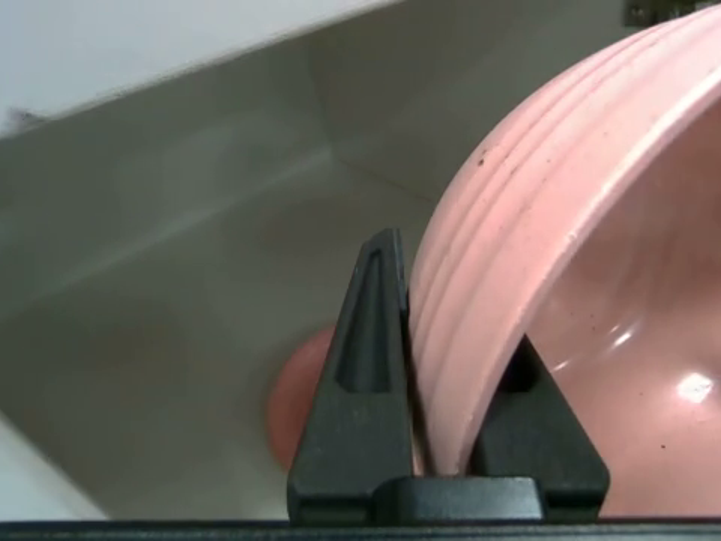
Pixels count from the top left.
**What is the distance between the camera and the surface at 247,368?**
The surface at 247,368 sits 42.9cm from the camera.

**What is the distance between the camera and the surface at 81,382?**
The surface at 81,382 sits 43.6cm from the camera.

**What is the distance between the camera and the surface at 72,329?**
The surface at 72,329 sits 48.2cm from the camera.

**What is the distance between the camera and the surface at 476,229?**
The surface at 476,229 sits 8.1cm from the camera.

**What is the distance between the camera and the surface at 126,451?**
The surface at 126,451 sits 38.3cm from the camera.

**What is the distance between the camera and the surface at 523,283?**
The surface at 523,283 sits 6.6cm from the camera.

